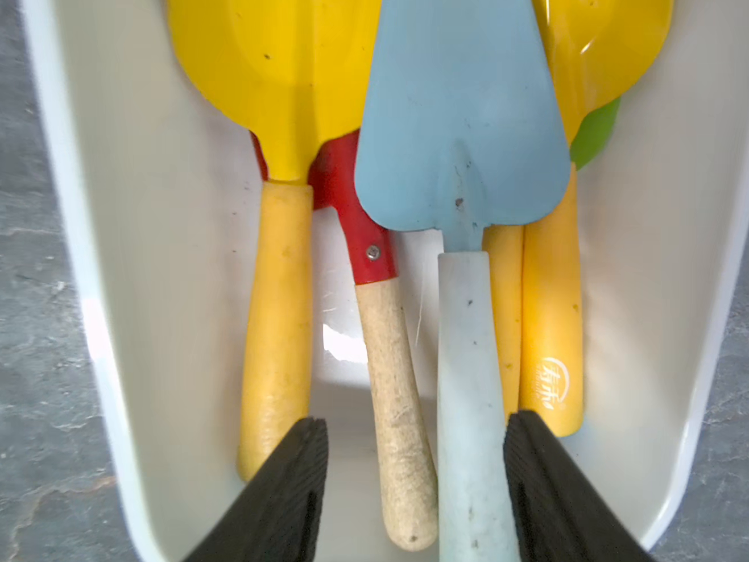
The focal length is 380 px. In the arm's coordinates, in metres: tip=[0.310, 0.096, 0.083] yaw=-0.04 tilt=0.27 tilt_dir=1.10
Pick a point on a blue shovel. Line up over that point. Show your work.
Blue shovel: at (464, 146)
Where the gripper would land: (403, 352)
Gap right in the picture ≈ 0.019 m
Gap up in the picture ≈ 0.068 m
Picture right, in the arm's axes = (cos(yaw), sin(yaw)) = (cos(-0.04), sin(-0.04)) = (0.999, -0.040)
Picture up, in the arm's axes = (-sin(yaw), cos(yaw)) = (0.040, 0.999)
Move = gap right × picture right + gap up × picture up = 0.019 × (0.999, -0.040) + 0.068 × (0.040, 0.999) = (0.022, 0.067) m
New position = tip + move = (0.310, 0.096) + (0.022, 0.067) = (0.332, 0.163) m
Length of the move = √(0.022² + 0.067²) = 0.071 m
Lined up already (within 0.02 m)? 0.071 ≥ 0.02, so no
